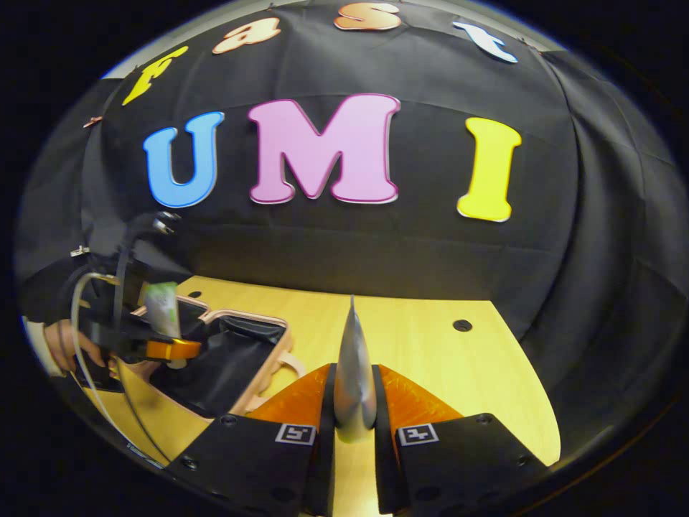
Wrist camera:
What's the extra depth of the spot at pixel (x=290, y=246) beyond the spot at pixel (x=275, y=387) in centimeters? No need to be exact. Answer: 28 centimetres
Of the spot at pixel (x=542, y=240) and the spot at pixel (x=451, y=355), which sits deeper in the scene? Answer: The spot at pixel (x=542, y=240)
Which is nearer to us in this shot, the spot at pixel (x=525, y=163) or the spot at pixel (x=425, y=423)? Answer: The spot at pixel (x=425, y=423)
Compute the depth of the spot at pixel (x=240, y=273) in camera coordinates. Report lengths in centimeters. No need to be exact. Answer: 73 centimetres
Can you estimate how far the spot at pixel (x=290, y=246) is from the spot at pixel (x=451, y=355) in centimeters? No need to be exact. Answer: 53 centimetres
